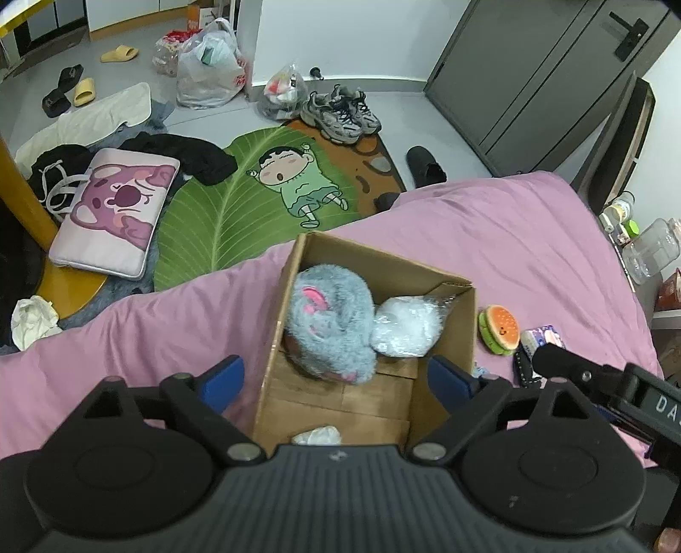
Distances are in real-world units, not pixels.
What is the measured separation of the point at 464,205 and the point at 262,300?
12.24 inches

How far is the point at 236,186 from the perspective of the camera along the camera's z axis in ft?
2.882

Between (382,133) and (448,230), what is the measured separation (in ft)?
3.050

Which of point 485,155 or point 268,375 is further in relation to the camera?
point 485,155

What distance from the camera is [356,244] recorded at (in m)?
0.243

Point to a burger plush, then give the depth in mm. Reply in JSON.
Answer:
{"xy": [500, 330], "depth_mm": 321}

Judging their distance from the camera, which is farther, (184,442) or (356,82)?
(356,82)

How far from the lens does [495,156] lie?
3.953 ft

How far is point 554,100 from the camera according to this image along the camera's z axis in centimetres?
83.4

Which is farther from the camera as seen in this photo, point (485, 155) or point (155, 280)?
point (485, 155)

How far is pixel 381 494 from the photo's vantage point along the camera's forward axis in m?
0.049

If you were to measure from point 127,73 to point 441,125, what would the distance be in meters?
1.518

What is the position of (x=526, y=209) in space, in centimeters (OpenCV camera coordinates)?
(31.8, -12.4, 45.3)

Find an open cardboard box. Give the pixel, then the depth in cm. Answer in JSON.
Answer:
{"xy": [451, 323], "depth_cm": 27.1}

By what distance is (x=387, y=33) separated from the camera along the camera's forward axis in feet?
3.226

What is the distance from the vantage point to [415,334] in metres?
0.264

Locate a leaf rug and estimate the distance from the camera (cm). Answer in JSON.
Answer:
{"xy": [238, 204], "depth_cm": 85.6}

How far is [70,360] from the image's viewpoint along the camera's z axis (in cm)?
21.9

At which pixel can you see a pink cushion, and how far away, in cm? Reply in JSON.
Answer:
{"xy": [115, 213], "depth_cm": 64.3}

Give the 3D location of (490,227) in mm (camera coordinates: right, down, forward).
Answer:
(219, -80, 409)

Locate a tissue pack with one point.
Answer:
(543,338)

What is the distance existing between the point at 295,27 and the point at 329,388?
1.144m
